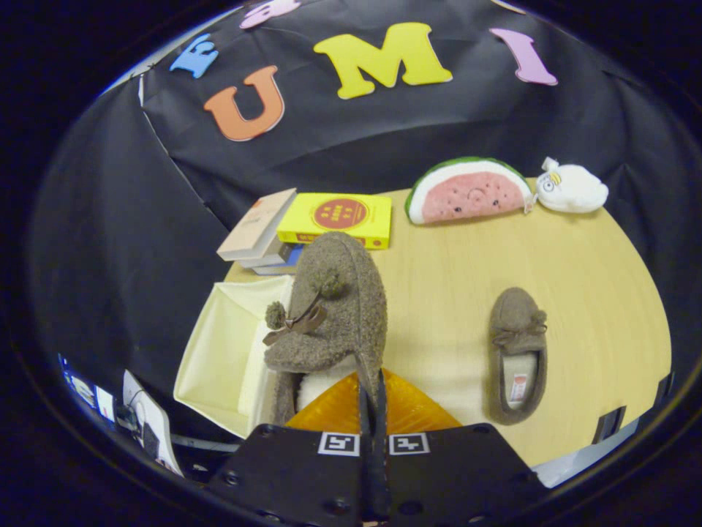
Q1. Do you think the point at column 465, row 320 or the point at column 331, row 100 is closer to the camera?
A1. the point at column 465, row 320

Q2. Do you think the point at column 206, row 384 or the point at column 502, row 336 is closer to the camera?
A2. the point at column 502, row 336

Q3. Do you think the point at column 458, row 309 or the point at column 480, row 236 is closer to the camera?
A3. the point at column 458, row 309

